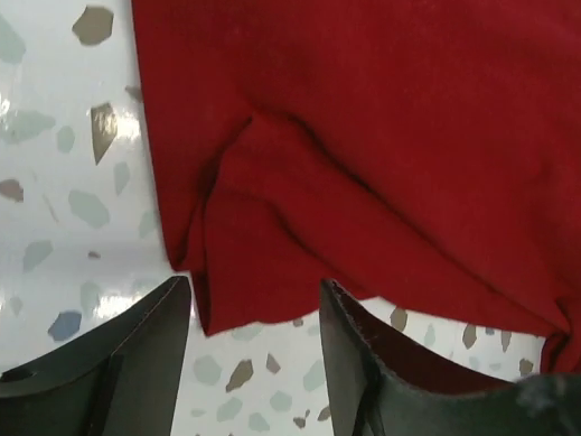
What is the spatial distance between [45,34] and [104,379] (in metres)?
0.164

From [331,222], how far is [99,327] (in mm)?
157

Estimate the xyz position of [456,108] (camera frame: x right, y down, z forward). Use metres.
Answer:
(0.098, -0.065, 0.259)

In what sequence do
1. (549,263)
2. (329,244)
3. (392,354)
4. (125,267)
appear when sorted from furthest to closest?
1. (549,263)
2. (329,244)
3. (125,267)
4. (392,354)

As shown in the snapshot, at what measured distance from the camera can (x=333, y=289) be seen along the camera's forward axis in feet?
0.422

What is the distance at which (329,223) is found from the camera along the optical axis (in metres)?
0.237

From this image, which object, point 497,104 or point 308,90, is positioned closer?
point 308,90

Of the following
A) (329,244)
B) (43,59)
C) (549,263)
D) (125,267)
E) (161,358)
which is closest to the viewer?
(161,358)

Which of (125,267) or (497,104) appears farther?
(497,104)

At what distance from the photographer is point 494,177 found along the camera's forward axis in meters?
0.284

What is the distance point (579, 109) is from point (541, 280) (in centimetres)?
12.0

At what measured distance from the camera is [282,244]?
232 mm

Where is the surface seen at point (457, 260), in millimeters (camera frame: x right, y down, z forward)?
(103, 26, 271)

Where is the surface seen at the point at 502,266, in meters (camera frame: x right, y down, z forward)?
(0.136, 0.031, 0.284)

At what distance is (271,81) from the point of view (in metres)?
0.205

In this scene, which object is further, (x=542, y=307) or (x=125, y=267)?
(x=542, y=307)

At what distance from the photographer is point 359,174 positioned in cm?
22.9

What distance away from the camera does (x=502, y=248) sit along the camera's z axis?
285mm

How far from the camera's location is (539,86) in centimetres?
27.5

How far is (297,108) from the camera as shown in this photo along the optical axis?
207mm

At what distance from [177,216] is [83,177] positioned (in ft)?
0.149

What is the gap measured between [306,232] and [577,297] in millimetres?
236

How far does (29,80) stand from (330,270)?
0.571 feet
